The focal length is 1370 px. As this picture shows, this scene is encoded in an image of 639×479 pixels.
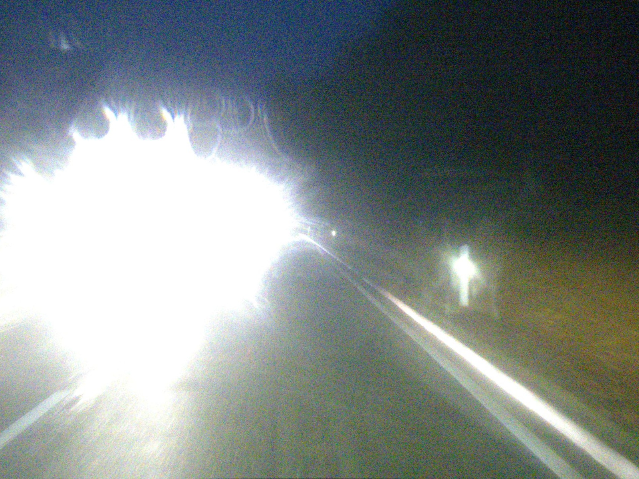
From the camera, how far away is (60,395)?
11.4m

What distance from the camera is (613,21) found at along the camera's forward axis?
28668mm

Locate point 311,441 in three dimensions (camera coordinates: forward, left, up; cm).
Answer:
(954, 5, -140)

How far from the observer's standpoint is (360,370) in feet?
46.1

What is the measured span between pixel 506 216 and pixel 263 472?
26.0m

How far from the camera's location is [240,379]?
42.6 feet

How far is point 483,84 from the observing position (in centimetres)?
4624

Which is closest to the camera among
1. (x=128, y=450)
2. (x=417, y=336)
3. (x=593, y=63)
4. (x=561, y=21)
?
(x=128, y=450)

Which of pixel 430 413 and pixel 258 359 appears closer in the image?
pixel 430 413

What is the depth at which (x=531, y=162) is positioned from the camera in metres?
36.4

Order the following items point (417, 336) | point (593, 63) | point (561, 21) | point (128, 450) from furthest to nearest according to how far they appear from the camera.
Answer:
point (561, 21), point (593, 63), point (417, 336), point (128, 450)

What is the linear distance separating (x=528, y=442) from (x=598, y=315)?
5.86 m

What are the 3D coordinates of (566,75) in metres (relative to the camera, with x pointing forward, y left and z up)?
(33.55, -6.06, 4.00)

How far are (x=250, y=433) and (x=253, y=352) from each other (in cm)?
561

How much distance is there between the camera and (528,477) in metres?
8.30

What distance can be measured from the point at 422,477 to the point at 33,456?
261 centimetres

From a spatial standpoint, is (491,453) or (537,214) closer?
(491,453)

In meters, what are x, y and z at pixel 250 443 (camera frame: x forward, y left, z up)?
(9.23, 0.47, -1.37)

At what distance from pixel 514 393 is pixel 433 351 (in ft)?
12.5

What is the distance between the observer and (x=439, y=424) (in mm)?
10244

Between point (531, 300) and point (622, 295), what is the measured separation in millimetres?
4488

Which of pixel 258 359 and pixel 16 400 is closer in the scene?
pixel 16 400

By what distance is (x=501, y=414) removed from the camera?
35.5 ft
